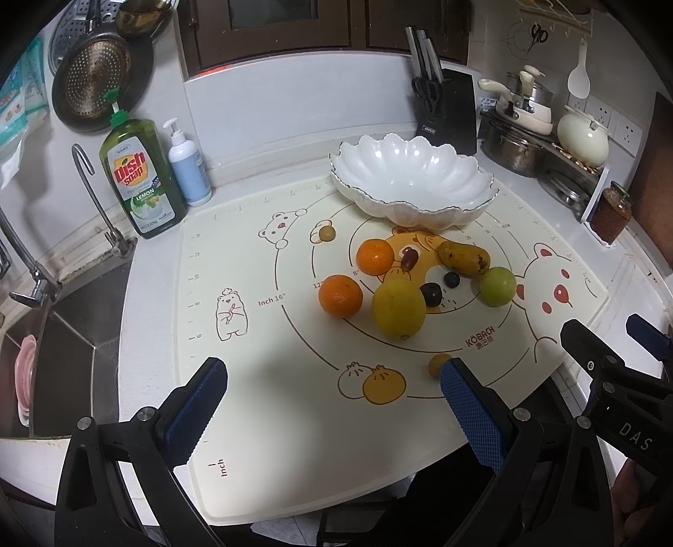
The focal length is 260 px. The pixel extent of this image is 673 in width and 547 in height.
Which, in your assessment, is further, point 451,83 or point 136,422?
point 451,83

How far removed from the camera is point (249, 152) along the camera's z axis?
483mm

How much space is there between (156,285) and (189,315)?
103 millimetres

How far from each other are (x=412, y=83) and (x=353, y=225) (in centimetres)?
40.0

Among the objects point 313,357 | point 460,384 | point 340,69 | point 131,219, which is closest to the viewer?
point 460,384

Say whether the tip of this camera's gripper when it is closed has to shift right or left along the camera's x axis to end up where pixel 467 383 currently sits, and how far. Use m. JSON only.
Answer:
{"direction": "right", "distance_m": 0.051}

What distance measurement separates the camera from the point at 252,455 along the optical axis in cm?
19.7

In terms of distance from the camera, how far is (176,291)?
0.321m

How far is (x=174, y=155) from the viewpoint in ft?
1.175

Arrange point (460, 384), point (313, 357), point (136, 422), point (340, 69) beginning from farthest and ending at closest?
point (340, 69)
point (313, 357)
point (460, 384)
point (136, 422)

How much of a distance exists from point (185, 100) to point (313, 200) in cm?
33.4

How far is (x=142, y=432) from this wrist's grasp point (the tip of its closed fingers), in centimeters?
9.7

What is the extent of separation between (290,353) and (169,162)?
0.406 m

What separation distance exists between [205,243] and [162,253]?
87mm

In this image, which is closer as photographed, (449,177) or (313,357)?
(313,357)

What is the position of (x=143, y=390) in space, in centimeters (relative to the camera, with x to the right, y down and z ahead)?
(-23.0, 12.6, 23.1)

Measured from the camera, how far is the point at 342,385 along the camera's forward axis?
0.239 m

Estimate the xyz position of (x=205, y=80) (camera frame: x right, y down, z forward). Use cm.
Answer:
(-24.1, -38.5, 32.5)

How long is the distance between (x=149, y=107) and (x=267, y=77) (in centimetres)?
23.9

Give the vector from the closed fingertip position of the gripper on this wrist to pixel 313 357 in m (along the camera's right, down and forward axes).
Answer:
(-0.020, 0.039, 0.129)

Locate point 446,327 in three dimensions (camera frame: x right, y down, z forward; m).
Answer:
(0.129, 0.047, 0.272)

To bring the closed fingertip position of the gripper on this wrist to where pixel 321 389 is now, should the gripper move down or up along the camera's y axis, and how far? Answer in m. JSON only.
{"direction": "down", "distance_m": 0.066}

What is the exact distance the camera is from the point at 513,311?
27.8cm

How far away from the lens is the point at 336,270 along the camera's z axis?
0.332 meters

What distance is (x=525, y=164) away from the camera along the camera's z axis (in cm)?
49.5

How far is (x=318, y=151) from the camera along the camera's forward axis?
0.531 metres

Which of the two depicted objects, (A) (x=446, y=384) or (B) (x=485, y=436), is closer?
(B) (x=485, y=436)
